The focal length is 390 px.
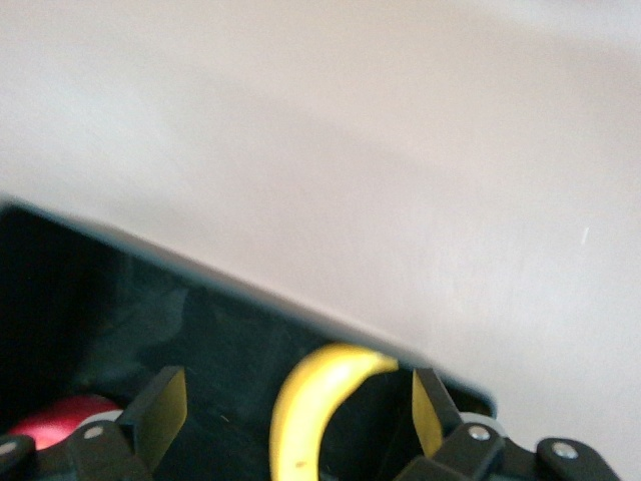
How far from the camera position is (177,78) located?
1.039ft

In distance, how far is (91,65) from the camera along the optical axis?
31.3 centimetres

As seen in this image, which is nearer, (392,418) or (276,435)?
(276,435)

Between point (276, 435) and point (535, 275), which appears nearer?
point (276, 435)

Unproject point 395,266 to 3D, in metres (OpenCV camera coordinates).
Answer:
(0.060, 0.018, 0.328)

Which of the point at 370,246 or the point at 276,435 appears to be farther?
the point at 370,246

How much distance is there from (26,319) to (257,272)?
0.577ft

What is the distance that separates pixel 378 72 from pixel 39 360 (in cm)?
36.3

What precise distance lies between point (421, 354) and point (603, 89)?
28.0 centimetres

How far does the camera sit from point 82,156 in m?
0.31

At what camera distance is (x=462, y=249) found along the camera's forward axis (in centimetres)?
33.1

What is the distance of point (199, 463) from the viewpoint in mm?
320

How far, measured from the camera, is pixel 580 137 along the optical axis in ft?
1.10

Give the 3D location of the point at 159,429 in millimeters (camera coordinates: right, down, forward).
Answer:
(-54, 60, 126)

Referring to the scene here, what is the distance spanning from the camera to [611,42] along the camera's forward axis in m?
0.34

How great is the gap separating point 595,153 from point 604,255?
0.09 meters

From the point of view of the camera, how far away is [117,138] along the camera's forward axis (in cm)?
31.5

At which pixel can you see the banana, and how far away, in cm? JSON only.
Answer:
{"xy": [305, 410], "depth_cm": 27.9}
